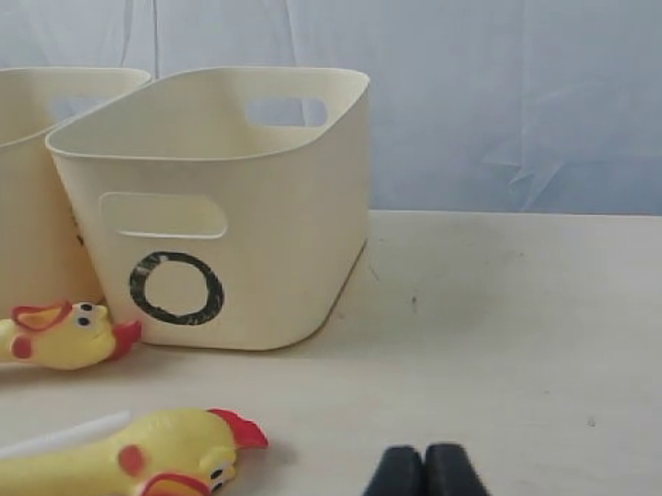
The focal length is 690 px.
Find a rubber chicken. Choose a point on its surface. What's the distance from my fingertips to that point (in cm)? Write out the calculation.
Where the fingertips would meet: pixel (421, 494), depth ≈ 12.0 cm
Rubber chicken: pixel (65, 335), depth ≈ 44.8 cm
Ahead = object depth − fingertip depth = 44.8 − 12.0 = 32.8 cm
Right of the fingertips ≈ -22.8 cm
Down from the fingertips ≈ -1.5 cm
Distance = √(ahead² + right² + down²) = √(32.8² + (-22.8)² + (-1.5)²) = 40.0 cm
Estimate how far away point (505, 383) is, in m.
0.452
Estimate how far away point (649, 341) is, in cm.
49.1
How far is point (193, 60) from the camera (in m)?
0.795
